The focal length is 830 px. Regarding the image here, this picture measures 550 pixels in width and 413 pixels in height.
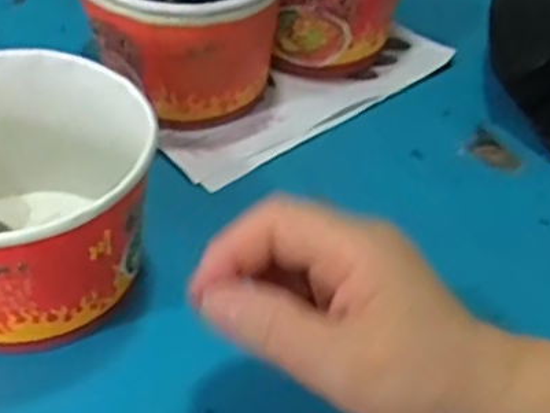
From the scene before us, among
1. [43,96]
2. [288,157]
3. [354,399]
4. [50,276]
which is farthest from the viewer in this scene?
[288,157]

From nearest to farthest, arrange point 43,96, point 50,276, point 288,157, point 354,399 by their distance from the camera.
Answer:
point 354,399 < point 50,276 < point 43,96 < point 288,157

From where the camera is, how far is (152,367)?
1.205ft

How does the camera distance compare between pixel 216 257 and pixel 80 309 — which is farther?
pixel 80 309

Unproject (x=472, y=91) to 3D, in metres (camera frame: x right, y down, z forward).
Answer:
(0.126, -0.074, 0.525)

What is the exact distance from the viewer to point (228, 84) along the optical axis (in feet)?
1.53

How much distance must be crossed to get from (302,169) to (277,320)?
197 millimetres

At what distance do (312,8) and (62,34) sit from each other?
0.567 feet

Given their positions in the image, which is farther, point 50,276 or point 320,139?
point 320,139

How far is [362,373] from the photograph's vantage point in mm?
289

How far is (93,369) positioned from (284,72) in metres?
0.23

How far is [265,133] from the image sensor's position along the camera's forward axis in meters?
0.48

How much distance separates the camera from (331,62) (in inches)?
20.53

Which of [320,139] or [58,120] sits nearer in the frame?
[58,120]

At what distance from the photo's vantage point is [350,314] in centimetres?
29.1

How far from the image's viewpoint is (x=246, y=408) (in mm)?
348

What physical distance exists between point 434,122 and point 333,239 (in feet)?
0.81

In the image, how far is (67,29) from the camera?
0.56 m

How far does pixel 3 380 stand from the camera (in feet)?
1.19

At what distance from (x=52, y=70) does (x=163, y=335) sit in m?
0.13

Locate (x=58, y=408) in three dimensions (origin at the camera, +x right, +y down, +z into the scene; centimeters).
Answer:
(-9.1, 8.5, 35.5)

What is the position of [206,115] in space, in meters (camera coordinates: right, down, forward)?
(-0.039, -0.052, 0.479)

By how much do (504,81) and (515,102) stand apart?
0.01 meters
